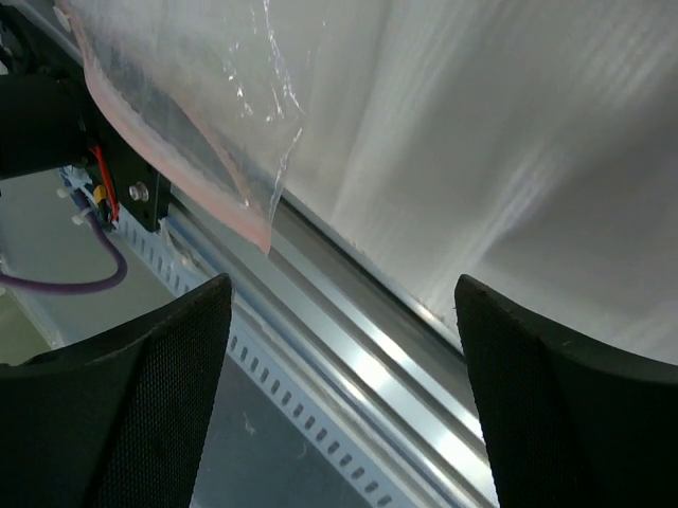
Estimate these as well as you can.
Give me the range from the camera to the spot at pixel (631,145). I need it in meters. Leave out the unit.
0.122
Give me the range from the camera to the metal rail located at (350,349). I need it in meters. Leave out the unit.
0.234
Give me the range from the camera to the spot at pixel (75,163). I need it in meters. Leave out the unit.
0.282
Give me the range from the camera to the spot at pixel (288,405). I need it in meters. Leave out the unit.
0.294
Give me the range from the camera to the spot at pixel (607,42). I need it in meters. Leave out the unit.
0.118
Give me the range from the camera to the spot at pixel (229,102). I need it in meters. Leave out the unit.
0.224
